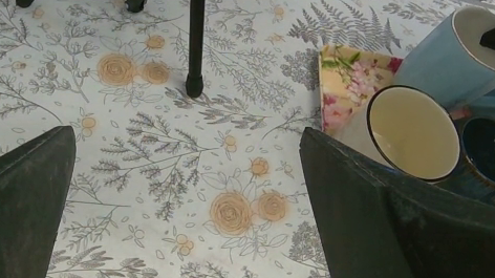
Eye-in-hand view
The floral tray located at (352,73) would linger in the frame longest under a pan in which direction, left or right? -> right
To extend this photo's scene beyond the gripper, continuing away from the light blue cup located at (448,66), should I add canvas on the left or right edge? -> left
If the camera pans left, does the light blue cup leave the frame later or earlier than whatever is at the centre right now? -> earlier
